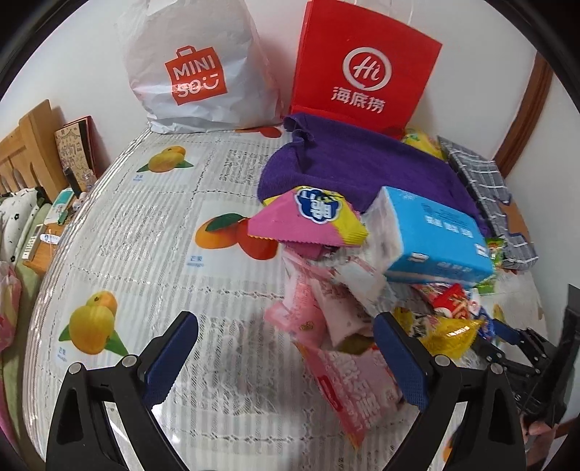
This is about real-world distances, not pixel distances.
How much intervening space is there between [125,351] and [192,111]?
347 millimetres

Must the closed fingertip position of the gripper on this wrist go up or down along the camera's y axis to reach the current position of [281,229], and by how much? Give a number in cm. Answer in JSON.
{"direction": "up", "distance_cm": 5.1}

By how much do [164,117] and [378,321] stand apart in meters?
0.42

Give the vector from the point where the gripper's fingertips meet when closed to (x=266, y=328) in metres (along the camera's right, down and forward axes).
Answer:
(-0.015, 0.026, 0.039)

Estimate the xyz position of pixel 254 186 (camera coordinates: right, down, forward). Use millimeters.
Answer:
(-38, -79, 260)

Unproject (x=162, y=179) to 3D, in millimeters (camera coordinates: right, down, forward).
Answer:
(-161, -94, 247)

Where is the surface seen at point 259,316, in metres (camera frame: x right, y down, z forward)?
(-0.022, 0.052, 0.174)

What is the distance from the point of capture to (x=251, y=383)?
0.14 metres

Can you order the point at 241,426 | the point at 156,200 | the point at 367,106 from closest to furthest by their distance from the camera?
the point at 241,426 < the point at 156,200 < the point at 367,106

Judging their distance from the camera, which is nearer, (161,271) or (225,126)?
(161,271)

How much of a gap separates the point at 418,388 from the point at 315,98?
412mm

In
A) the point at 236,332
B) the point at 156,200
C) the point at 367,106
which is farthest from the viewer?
the point at 367,106

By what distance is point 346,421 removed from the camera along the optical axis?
0.311 ft

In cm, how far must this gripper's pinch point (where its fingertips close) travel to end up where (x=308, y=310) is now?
3.1

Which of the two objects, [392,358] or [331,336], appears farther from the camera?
[331,336]

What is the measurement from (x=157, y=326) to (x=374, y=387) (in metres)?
0.16

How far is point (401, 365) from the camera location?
7.5 centimetres

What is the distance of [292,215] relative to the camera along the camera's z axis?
166 mm

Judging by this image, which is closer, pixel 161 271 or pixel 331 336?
pixel 331 336

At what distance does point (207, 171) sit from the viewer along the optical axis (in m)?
0.27

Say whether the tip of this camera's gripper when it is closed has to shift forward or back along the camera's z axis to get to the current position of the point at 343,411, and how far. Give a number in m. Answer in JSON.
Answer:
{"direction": "back", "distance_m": 0.031}

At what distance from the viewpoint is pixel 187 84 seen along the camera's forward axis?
247 millimetres

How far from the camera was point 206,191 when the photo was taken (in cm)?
24.4

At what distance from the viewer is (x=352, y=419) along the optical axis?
0.309 feet

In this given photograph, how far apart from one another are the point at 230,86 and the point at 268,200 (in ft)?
0.69

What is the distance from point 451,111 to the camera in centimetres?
37.7
